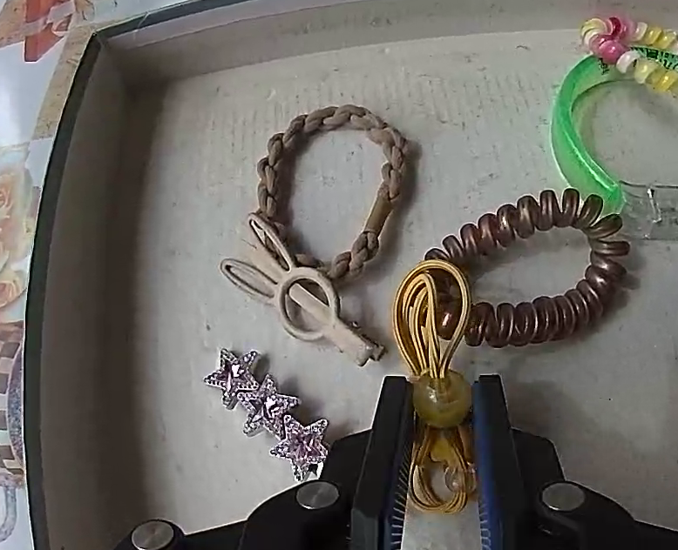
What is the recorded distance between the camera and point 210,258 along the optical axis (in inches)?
6.46

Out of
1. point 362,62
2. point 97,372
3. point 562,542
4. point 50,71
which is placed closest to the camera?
point 562,542

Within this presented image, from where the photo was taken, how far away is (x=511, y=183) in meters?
0.157

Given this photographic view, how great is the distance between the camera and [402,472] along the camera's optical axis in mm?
92

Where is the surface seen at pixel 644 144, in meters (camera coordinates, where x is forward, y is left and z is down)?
(0.156, -0.101, -0.044)

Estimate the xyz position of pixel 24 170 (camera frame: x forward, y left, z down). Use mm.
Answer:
(190, 130, -40)

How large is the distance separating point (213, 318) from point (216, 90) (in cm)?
8.8

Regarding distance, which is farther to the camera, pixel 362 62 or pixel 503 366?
pixel 362 62

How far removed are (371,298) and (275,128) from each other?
2.77 inches

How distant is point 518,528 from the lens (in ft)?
0.235

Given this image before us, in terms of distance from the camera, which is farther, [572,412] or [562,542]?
[572,412]

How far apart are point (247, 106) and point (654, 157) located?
0.469 feet

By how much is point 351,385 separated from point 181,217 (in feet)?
0.256

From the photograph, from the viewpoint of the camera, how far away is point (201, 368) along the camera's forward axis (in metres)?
0.152

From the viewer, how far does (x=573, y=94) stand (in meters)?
0.152

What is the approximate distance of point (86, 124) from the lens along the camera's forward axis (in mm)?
164

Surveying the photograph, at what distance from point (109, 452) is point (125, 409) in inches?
0.57

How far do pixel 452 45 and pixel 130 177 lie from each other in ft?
0.414

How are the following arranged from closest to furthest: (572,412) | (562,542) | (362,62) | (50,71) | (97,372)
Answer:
(562,542), (572,412), (97,372), (362,62), (50,71)

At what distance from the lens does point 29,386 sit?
0.124 meters

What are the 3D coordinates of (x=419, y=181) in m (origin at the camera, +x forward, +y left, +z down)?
(0.162, -0.024, -0.029)

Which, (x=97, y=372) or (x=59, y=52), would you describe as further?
(x=59, y=52)

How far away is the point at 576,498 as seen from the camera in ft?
0.239
